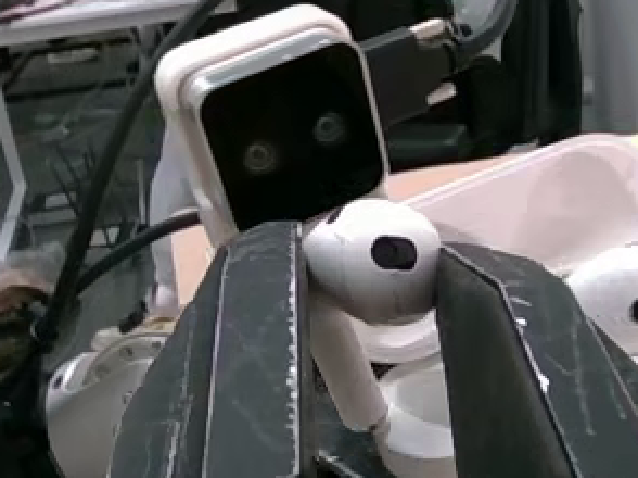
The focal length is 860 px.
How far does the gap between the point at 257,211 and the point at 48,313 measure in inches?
3.94

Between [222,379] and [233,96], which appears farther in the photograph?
[233,96]

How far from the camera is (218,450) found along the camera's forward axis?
6.1 centimetres

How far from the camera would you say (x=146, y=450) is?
6.3 centimetres

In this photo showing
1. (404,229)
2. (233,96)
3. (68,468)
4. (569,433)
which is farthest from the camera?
(68,468)

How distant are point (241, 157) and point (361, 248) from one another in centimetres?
9.5

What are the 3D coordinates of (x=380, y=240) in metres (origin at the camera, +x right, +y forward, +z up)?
(0.007, 0.101, 0.000)

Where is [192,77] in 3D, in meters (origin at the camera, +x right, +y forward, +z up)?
(-0.028, 0.188, 0.036)

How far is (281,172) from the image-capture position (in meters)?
0.195

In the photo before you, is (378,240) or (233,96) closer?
(378,240)

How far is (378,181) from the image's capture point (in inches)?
8.12

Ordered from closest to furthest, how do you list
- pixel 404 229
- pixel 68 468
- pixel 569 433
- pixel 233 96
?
pixel 569 433, pixel 404 229, pixel 233 96, pixel 68 468

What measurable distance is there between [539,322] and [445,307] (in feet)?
0.074

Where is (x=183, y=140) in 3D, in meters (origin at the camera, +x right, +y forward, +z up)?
(-0.031, 0.192, 0.022)

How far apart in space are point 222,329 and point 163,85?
0.129m

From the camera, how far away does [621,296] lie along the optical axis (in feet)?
0.453

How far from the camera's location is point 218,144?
0.619ft

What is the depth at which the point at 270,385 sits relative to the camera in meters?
0.066

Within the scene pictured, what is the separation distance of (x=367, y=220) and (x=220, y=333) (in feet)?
0.116

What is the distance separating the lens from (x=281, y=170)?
0.195 m

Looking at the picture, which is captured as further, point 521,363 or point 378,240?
point 378,240

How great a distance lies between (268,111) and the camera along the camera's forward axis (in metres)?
0.191

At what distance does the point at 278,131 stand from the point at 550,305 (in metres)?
0.124
